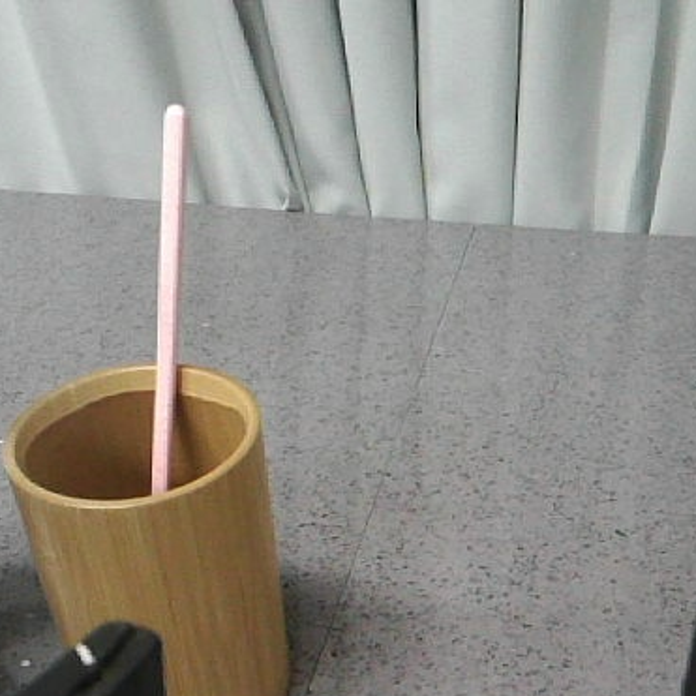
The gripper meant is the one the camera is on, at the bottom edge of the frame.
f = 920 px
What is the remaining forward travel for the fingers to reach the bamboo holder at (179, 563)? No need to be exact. Close to 16 cm.
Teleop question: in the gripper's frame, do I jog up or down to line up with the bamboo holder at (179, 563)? Move down.
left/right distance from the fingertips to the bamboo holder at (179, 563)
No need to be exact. About 7 cm left, I think.
